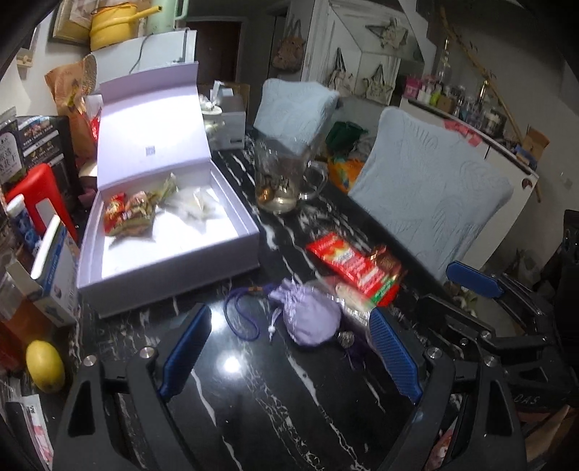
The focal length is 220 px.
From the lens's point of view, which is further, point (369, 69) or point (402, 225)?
point (369, 69)

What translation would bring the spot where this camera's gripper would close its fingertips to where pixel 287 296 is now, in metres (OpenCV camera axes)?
(0.000, 0.017, 0.094)

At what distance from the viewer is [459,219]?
43.5cm

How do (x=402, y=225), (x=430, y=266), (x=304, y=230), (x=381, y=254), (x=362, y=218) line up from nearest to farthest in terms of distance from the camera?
(x=381, y=254) → (x=304, y=230) → (x=362, y=218) → (x=430, y=266) → (x=402, y=225)

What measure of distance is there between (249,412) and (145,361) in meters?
0.142

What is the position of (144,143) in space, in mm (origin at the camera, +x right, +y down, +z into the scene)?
(-260, -185, 310)

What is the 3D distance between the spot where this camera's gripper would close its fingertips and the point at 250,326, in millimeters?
109

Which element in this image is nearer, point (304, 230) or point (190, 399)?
point (190, 399)

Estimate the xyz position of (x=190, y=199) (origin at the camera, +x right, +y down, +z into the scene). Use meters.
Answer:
(-0.144, -0.068, 0.303)

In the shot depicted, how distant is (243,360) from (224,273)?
0.105 metres

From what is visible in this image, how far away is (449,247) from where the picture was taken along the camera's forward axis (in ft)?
1.497

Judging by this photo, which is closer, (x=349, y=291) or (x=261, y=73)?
(x=349, y=291)

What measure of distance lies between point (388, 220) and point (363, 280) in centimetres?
37.9

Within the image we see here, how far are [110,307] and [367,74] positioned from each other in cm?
266.0

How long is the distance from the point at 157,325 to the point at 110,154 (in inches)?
12.54

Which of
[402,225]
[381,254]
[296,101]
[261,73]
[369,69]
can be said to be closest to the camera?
[381,254]

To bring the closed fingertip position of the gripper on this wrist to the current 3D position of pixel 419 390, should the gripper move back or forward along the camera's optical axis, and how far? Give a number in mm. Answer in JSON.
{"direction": "back", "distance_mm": 77}

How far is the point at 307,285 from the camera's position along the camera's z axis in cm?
25.5

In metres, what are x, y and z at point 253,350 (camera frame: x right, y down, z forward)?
(-0.034, 0.104, 0.201)

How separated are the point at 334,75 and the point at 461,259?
1933mm

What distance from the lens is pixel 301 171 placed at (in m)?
0.322

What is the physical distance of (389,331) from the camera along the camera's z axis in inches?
3.40

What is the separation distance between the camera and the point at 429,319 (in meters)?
0.103

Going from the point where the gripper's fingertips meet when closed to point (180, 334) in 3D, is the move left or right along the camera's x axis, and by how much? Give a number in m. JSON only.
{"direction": "left", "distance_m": 0.046}

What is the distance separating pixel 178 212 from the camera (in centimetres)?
33.1

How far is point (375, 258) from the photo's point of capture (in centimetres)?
30.1

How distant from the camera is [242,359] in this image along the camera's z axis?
0.631ft
